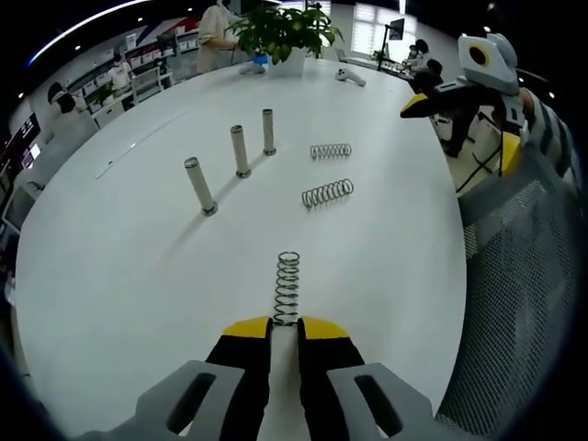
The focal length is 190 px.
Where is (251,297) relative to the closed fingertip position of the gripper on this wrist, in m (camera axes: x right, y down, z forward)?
(-0.030, -0.009, 0.016)

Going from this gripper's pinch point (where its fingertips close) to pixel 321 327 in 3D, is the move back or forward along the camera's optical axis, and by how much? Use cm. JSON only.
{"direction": "back", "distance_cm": 1.9}

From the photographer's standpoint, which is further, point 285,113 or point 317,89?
point 317,89

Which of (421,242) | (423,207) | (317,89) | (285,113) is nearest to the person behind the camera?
(421,242)

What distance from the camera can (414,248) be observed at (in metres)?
0.15

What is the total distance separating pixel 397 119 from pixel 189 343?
519mm

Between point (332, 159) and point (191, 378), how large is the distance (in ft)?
0.80

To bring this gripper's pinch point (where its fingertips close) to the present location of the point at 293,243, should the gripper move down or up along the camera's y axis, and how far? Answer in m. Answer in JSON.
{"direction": "up", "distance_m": 0.046}

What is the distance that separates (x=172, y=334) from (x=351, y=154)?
0.28 metres

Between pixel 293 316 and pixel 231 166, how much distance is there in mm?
180

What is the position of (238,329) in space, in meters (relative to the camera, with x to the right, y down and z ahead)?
(-0.025, 0.050, 0.084)

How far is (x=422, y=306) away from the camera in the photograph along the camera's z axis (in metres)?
0.12

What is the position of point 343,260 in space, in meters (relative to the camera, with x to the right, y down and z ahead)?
(0.043, 0.026, 0.149)

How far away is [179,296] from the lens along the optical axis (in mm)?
128

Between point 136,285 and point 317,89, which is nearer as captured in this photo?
point 136,285

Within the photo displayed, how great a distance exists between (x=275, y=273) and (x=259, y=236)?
36mm

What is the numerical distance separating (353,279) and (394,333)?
0.06 metres

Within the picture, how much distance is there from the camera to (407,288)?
0.436ft

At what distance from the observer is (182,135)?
11.14 inches

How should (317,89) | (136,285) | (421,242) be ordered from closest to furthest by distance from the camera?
(136,285)
(421,242)
(317,89)

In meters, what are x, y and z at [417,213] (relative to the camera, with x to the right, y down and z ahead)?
(0.142, -0.016, 0.180)

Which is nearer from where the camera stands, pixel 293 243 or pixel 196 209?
pixel 293 243

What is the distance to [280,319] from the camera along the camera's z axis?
121 millimetres

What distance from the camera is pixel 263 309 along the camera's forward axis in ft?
0.41

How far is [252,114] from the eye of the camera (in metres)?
0.32

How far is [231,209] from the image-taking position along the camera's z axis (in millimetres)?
179

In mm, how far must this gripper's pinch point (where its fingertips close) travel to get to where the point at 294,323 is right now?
7
